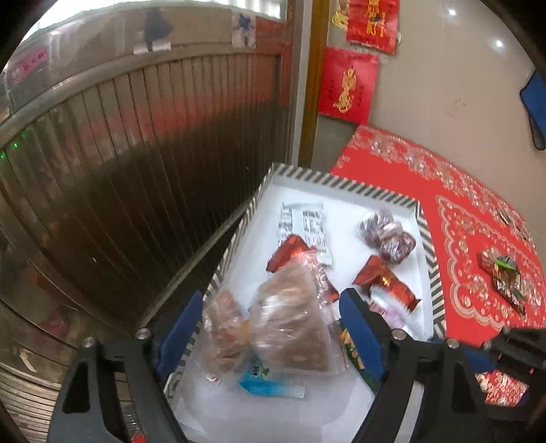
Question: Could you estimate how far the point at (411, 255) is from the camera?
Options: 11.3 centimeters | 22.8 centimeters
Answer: 22.8 centimeters

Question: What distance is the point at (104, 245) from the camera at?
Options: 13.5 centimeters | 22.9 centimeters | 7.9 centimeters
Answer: 22.9 centimeters

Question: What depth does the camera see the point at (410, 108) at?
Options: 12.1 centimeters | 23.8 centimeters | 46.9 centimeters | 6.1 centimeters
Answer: 46.9 centimeters

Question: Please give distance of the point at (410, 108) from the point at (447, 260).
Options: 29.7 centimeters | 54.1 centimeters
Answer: 54.1 centimeters

